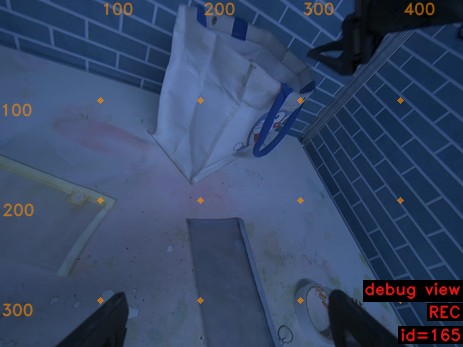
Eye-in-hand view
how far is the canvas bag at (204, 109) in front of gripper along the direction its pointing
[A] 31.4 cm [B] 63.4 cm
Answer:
[A]
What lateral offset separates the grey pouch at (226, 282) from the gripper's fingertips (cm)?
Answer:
Left by 0.2 cm.
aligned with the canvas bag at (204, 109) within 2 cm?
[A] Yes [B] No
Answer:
[B]
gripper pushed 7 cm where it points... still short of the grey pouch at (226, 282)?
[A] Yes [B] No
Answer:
[A]
